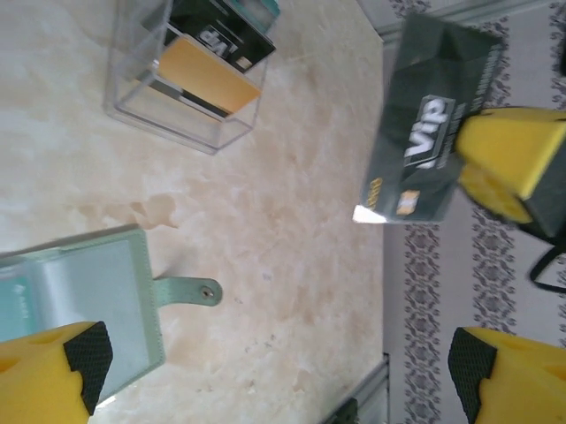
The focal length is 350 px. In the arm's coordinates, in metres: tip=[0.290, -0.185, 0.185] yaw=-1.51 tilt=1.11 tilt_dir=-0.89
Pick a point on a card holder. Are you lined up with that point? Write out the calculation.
Card holder: at (80, 291)
Going straight down, the gripper lands at: (11, 294)
Offset right in the picture ≈ 0.037 m
Offset up in the picture ≈ -0.002 m
Picture right, in the arm's axes = (cos(yaw), sin(yaw)) = (cos(-1.51), sin(-1.51)) = (0.061, -0.998)
Picture up, in the arm's axes = (-sin(yaw), cos(yaw)) = (0.998, 0.061)
Move = offset right × picture right + offset up × picture up = 0.037 × (0.061, -0.998) + (-0.002) × (0.998, 0.061) = (0.000, -0.037) m
Goal = tip + move = (0.290, -0.185) + (0.000, -0.037) = (0.290, -0.222) m
Length of the move = √(0.000² + (-0.037)²) = 0.037 m
Lined up (within 0.02 m)? 0.037 ≥ 0.02, so no
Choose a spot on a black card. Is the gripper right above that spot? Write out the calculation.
Black card: at (428, 133)
Going straight down, the gripper lands at: (11, 294)
Offset right in the picture ≈ 0.077 m
Offset up in the picture ≈ 0.075 m
Picture right, in the arm's axes = (cos(yaw), sin(yaw)) = (cos(-1.51), sin(-1.51)) = (0.061, -0.998)
Picture up, in the arm's axes = (-sin(yaw), cos(yaw)) = (0.998, 0.061)
Move = offset right × picture right + offset up × picture up = 0.077 × (0.061, -0.998) + 0.075 × (0.998, 0.061) = (0.080, -0.072) m
Goal = tip + move = (0.290, -0.185) + (0.080, -0.072) = (0.370, -0.257) m
Length of the move = √(0.080² + (-0.072)²) = 0.108 m
Lined up (within 0.02 m)? 0.108 ≥ 0.02, so no
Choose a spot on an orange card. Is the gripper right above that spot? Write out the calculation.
Orange card: at (208, 79)
Going straight down, the gripper lands at: (11, 294)
Offset right in the picture ≈ 0.099 m
Offset up in the picture ≈ 0.147 m
Picture right, in the arm's axes = (cos(yaw), sin(yaw)) = (cos(-1.51), sin(-1.51)) = (0.061, -0.998)
Picture up, in the arm's axes = (-sin(yaw), cos(yaw)) = (0.998, 0.061)
Move = offset right × picture right + offset up × picture up = 0.099 × (0.061, -0.998) + 0.147 × (0.998, 0.061) = (0.153, -0.090) m
Goal = tip + move = (0.290, -0.185) + (0.153, -0.090) = (0.443, -0.275) m
Length of the move = √(0.153² + (-0.090)²) = 0.178 m
Lined up (within 0.02 m)? 0.178 ≥ 0.02, so no
